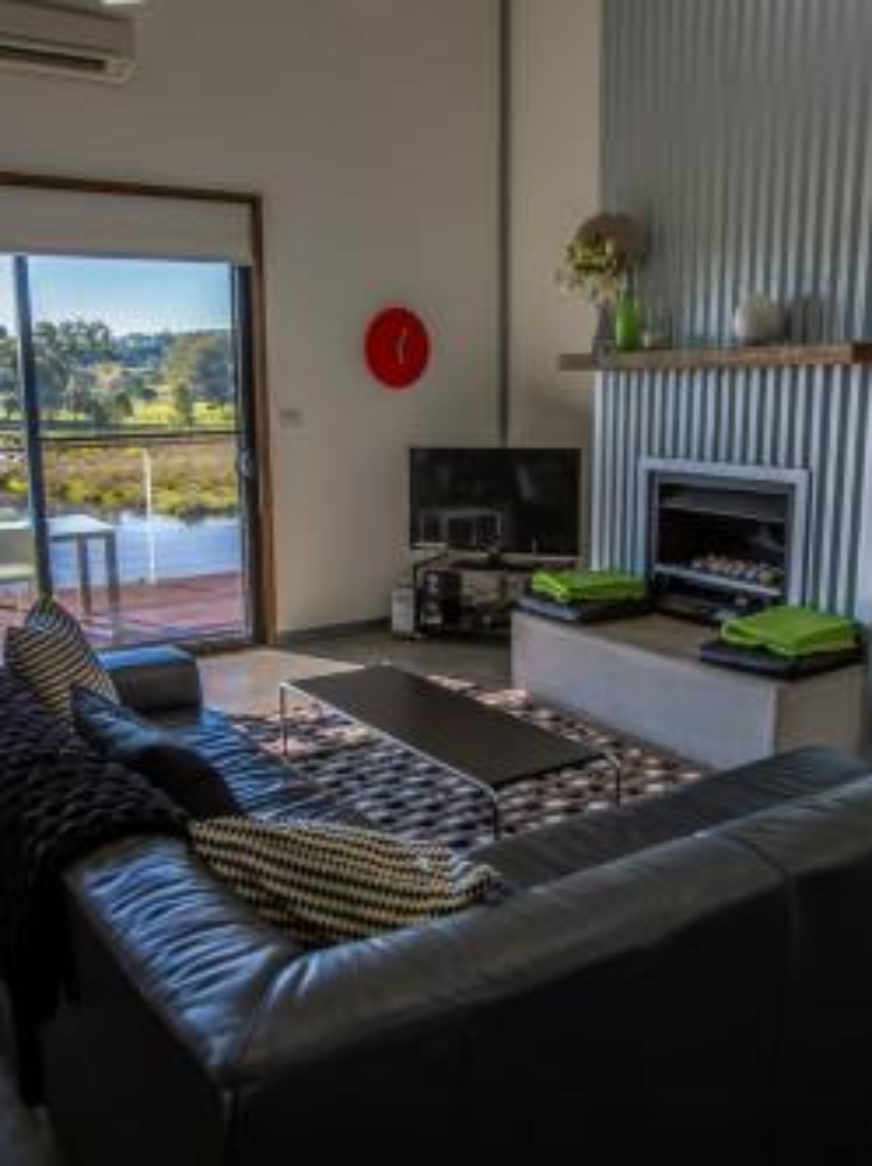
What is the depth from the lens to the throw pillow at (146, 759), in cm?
195.4
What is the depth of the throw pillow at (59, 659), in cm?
279.5
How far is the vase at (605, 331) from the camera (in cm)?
468.8
